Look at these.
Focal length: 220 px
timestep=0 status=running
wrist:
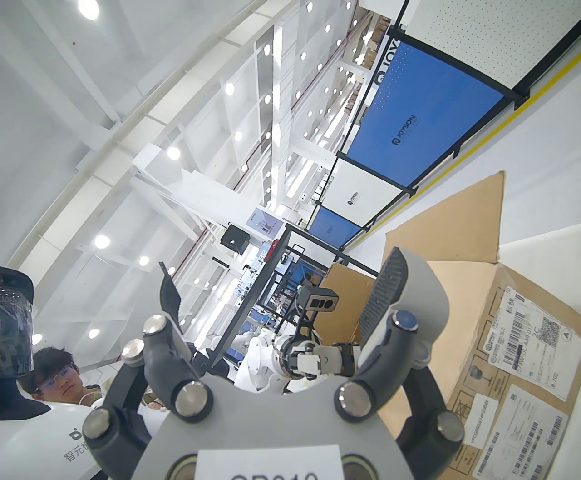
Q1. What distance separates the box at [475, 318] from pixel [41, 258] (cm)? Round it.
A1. 484 centimetres

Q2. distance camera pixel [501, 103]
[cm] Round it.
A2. 169 centimetres

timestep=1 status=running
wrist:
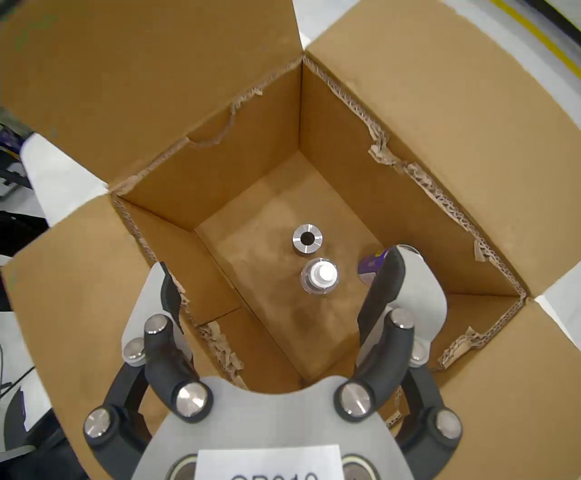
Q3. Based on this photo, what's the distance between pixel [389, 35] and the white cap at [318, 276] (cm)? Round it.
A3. 25 centimetres

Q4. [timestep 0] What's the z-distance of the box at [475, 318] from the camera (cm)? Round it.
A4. 22 centimetres

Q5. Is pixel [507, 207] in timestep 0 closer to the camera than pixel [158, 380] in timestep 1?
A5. nope

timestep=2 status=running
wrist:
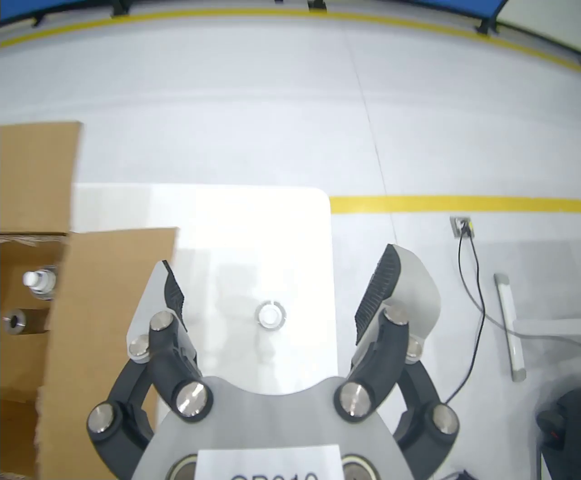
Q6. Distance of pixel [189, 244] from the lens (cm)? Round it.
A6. 37 centimetres

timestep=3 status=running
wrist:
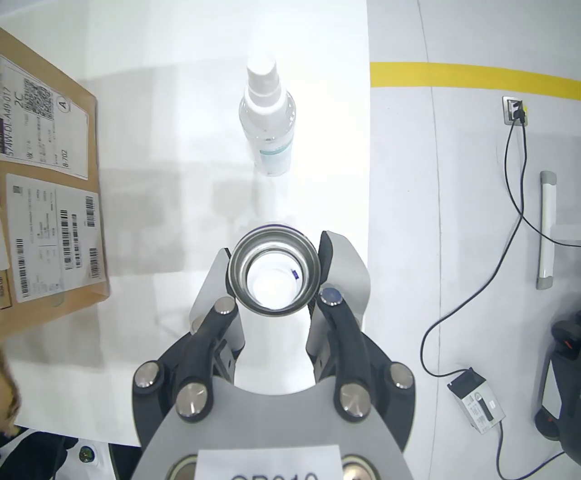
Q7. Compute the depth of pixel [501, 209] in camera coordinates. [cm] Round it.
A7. 81 centimetres

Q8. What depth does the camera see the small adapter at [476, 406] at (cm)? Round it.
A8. 78 centimetres

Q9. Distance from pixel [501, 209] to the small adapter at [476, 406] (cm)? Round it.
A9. 78 centimetres

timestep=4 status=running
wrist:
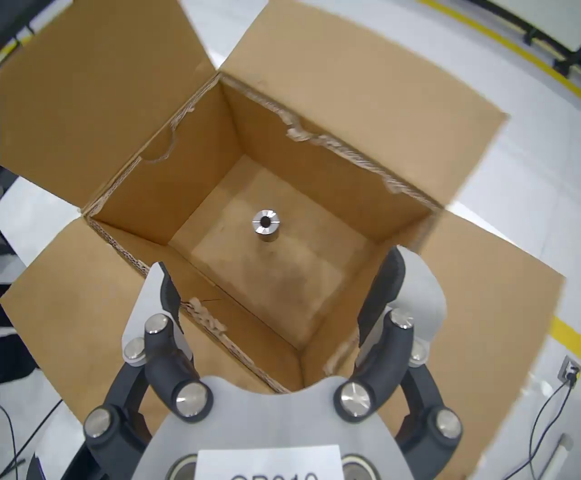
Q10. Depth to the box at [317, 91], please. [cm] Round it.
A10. 24 centimetres

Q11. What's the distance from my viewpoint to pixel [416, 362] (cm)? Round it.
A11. 8 centimetres

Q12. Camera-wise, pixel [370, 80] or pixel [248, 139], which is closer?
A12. pixel [370, 80]

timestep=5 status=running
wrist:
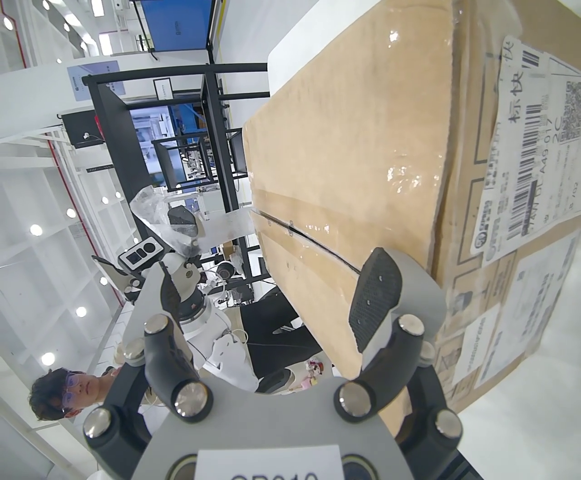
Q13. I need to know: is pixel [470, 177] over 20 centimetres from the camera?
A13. nope

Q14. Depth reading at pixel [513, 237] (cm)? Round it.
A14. 9 centimetres

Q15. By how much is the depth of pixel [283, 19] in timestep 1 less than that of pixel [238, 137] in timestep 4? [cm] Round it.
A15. 18 centimetres

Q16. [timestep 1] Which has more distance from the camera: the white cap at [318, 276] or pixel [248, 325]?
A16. pixel [248, 325]

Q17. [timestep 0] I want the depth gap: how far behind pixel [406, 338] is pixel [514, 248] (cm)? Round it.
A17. 31 centimetres

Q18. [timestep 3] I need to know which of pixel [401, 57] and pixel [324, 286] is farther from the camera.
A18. pixel [401, 57]

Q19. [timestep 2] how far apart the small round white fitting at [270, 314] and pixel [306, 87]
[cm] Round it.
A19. 149 centimetres

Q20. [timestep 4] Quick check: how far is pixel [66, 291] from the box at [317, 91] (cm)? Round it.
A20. 33 centimetres

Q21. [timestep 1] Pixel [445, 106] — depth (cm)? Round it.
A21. 19 centimetres

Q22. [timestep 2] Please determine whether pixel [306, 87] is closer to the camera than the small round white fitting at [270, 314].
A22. nope

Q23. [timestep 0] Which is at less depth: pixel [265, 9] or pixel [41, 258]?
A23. pixel [41, 258]

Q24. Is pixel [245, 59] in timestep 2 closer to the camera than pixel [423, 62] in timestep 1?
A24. nope

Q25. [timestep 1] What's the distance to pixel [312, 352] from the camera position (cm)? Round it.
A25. 31 centimetres

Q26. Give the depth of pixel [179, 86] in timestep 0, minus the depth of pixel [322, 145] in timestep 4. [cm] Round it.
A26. 346 centimetres

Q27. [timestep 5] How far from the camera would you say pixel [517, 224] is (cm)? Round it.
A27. 9 centimetres

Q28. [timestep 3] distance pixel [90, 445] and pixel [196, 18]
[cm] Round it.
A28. 90 centimetres

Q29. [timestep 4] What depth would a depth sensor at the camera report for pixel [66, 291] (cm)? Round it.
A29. 20 centimetres

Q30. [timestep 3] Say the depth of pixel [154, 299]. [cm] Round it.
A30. 25 centimetres

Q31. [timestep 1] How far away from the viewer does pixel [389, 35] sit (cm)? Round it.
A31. 20 centimetres

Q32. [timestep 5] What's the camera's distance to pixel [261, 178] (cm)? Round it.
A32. 26 centimetres

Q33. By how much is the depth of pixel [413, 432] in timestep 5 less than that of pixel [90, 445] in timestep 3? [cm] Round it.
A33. 45 centimetres

